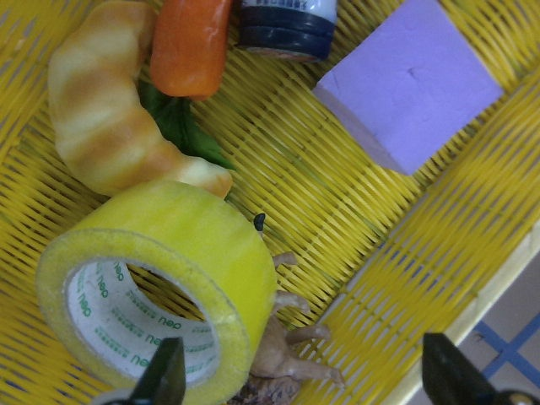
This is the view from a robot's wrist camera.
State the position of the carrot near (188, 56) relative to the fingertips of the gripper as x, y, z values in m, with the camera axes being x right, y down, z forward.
(-0.053, -0.130, 0.030)
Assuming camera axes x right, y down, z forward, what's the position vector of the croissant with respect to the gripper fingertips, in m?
(-0.090, -0.085, 0.031)
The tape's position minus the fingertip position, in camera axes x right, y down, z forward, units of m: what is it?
(-0.055, -0.048, 0.005)
